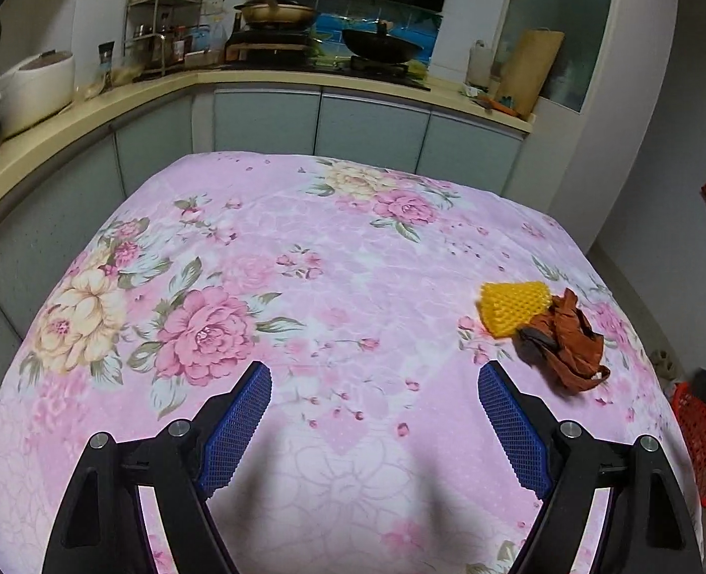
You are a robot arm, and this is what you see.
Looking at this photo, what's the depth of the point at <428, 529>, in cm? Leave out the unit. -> 12.9
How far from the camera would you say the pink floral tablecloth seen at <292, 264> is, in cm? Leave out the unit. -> 26.6
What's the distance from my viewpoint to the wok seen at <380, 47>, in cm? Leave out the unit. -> 86.4
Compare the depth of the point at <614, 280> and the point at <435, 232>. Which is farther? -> point at <614, 280>
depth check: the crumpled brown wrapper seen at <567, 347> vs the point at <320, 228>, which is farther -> point at <320, 228>
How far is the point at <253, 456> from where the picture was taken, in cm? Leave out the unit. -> 14.9
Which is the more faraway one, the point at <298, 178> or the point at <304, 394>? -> point at <298, 178>
